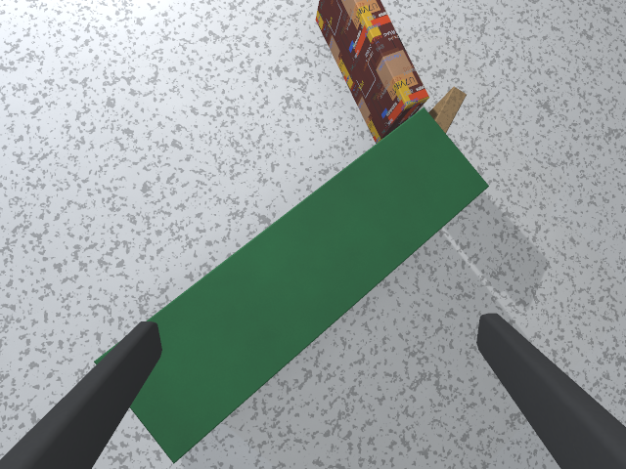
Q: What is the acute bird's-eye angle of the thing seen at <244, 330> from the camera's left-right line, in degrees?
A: 39
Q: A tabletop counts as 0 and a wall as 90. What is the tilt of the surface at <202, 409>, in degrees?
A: 0
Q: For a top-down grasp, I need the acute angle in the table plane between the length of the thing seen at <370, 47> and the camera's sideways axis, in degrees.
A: 65
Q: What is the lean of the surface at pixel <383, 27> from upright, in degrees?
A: 90
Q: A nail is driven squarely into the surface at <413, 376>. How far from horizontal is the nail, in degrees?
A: 90
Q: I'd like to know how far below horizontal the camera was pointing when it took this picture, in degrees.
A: 79
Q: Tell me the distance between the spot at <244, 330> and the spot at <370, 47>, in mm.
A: 222
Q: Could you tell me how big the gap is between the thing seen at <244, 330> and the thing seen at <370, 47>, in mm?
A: 11
